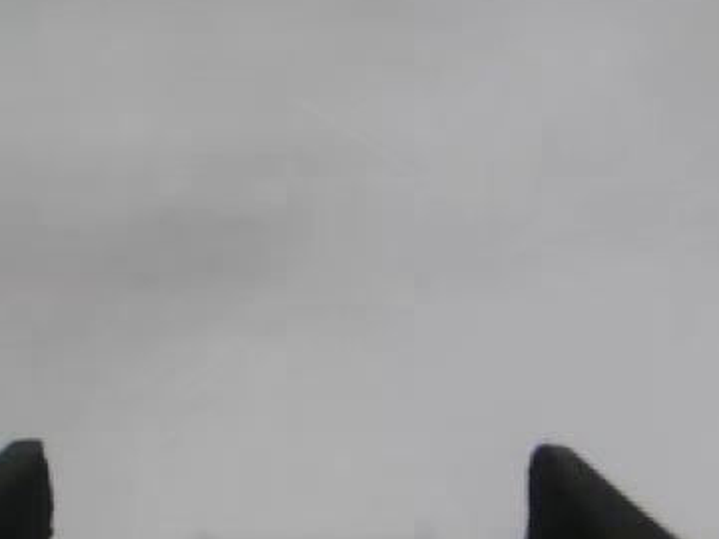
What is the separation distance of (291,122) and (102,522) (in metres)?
0.138

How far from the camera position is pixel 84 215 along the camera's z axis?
1.046 ft

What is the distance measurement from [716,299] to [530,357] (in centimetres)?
6.0

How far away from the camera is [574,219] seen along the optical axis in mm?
327

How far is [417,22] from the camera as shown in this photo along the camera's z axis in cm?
34.6

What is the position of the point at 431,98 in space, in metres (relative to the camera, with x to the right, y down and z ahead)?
(0.024, -0.057, 0.338)

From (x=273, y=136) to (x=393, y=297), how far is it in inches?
2.62

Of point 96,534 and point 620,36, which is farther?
point 620,36

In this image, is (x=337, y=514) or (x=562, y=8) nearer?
(x=337, y=514)

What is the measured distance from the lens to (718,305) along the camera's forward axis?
320 millimetres

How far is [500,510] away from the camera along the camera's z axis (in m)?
0.297

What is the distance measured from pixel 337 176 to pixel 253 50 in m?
0.054

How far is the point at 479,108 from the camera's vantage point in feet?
1.106

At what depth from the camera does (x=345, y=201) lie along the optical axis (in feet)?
1.064

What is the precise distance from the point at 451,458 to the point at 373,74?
128 mm

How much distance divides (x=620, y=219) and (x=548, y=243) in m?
0.024

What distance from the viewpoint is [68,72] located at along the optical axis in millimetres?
334

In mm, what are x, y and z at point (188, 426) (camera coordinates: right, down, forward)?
(-51, 47, 300)

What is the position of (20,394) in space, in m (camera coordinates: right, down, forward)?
(-0.101, 0.038, 0.301)

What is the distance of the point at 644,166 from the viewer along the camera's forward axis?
0.334 m
